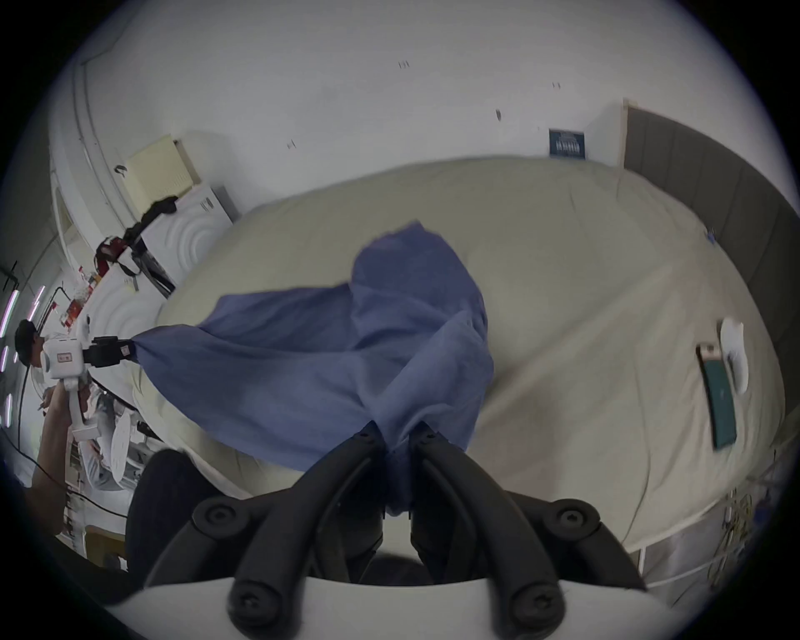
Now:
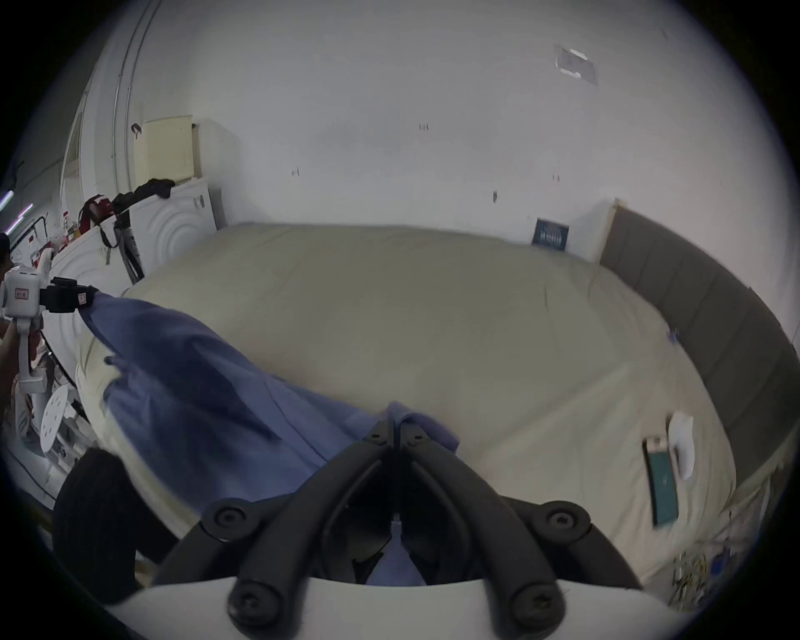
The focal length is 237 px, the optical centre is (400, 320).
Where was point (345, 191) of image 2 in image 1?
[345, 147]
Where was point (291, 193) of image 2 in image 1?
[293, 166]
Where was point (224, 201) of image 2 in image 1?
[231, 195]
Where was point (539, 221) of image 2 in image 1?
[551, 132]
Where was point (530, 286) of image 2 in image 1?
[554, 194]
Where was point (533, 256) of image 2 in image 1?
[552, 166]
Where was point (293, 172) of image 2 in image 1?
[288, 146]
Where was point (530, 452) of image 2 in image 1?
[579, 360]
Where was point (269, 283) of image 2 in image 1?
[293, 250]
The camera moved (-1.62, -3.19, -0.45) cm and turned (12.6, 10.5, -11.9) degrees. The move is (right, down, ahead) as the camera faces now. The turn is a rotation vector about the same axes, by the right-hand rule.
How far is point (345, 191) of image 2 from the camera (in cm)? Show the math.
Match in image 1: (345, 147)
Lens distortion: too large to triangulate
Estimated depth: about 102.7 cm
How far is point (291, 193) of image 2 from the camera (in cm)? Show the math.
Match in image 1: (293, 166)
Lens distortion: too large to triangulate
Estimated depth: about 106.8 cm
